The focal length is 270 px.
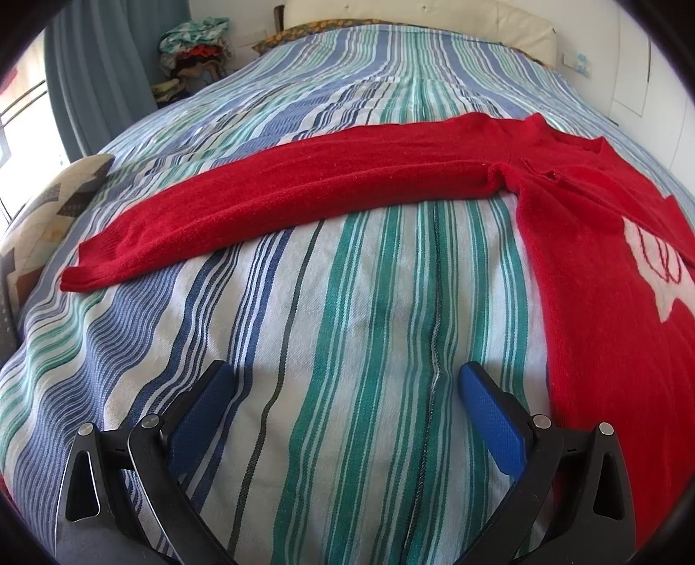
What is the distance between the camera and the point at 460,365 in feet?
0.30

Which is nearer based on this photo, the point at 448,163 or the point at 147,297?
the point at 147,297

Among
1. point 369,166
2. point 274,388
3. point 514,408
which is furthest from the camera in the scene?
point 369,166

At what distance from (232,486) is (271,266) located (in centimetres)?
9.7

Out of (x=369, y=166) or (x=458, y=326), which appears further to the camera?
(x=369, y=166)

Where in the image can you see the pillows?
[312,30]

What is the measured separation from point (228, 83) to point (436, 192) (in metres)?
1.10

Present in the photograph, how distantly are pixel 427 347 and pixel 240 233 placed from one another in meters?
0.11

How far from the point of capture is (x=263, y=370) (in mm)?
95

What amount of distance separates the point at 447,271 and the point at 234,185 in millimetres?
144

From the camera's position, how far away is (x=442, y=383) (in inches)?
3.42

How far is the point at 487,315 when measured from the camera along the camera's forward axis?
3.97 inches

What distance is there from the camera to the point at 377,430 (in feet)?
0.26

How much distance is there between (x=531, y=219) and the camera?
0.12 meters

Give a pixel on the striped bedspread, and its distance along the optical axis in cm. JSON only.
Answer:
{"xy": [369, 304], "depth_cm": 10.7}

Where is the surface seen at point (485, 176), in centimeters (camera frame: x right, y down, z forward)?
(9.1, -7.0, 14.4)

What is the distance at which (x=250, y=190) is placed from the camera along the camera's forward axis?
15.7 cm

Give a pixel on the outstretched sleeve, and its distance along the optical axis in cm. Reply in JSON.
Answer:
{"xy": [283, 195], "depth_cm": 14.0}

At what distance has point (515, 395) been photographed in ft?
0.26

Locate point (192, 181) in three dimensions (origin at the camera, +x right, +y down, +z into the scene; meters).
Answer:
(-0.119, -0.082, 0.174)
